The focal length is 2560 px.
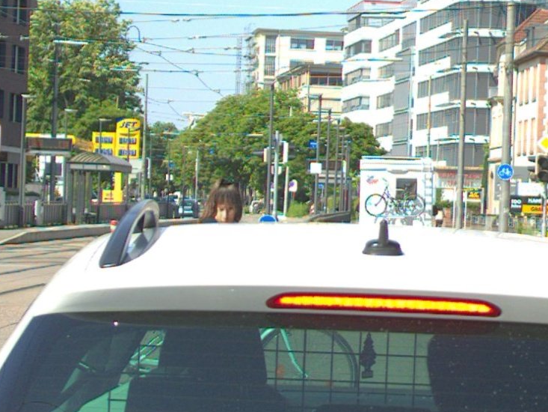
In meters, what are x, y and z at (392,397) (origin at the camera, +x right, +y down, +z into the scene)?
(0.18, 0.28, 3.78)

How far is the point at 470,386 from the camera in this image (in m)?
3.85

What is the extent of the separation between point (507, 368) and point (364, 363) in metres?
0.22

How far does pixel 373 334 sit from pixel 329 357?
0.11 meters

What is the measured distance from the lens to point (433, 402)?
3.69m

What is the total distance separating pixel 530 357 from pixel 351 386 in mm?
309

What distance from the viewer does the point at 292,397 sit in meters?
3.75

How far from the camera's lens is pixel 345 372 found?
3851 millimetres

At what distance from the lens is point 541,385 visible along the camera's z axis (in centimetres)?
380

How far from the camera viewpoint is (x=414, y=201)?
7844 centimetres

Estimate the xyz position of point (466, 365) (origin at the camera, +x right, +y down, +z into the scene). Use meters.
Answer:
(0.29, 0.24, 3.85)

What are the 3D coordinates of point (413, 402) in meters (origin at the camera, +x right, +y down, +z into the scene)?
(0.20, 0.28, 3.70)

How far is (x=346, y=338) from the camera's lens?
12.9 ft

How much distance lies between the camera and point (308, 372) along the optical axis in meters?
3.89

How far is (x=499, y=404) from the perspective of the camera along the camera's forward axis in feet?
12.3
